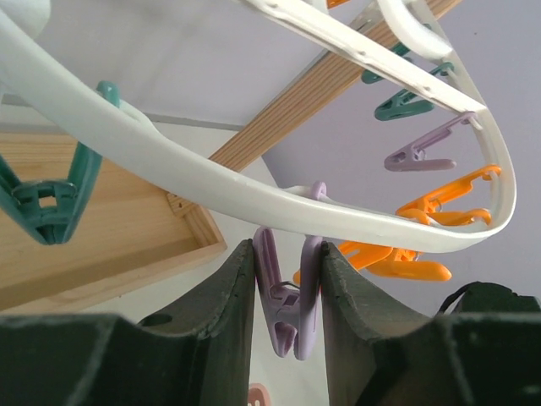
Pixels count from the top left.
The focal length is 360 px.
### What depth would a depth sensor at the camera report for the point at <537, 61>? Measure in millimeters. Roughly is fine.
around 659 mm

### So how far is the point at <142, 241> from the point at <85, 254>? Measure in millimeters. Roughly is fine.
around 89 mm

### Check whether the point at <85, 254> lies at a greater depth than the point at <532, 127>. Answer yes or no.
no

